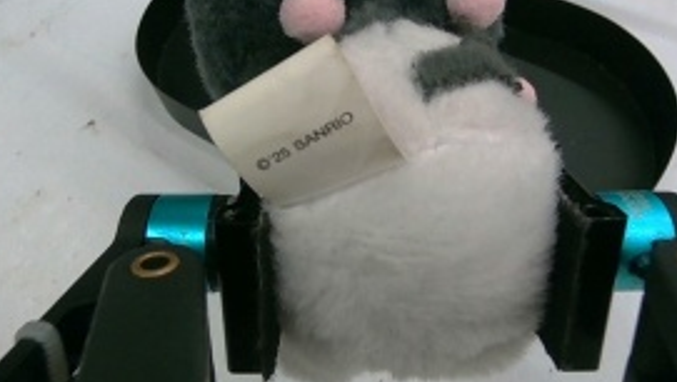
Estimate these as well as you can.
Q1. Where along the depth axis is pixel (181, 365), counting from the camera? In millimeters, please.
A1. 54 mm

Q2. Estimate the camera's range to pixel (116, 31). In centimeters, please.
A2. 36.5 cm

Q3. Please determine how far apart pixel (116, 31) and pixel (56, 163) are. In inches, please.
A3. 4.4 in

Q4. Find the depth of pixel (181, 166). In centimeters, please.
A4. 29.3 cm

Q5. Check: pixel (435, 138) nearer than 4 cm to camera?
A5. no

